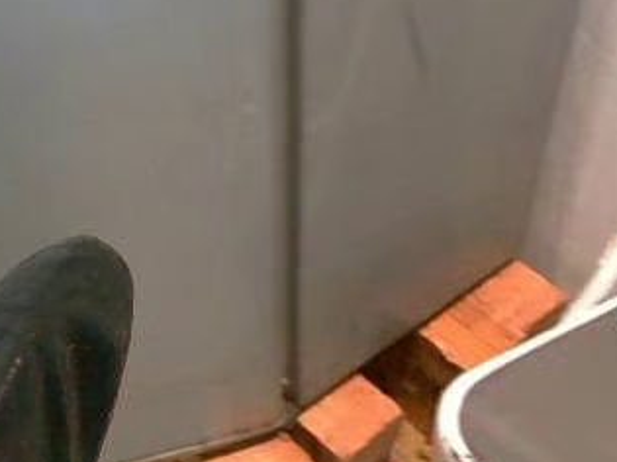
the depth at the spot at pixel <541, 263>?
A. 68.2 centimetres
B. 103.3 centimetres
B
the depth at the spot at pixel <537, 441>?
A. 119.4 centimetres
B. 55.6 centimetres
B
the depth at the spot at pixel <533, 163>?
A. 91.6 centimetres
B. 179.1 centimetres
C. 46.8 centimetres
A
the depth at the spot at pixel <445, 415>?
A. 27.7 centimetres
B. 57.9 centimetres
B
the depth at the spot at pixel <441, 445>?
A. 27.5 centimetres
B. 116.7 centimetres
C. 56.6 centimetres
C
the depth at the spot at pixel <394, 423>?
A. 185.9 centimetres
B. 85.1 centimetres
B
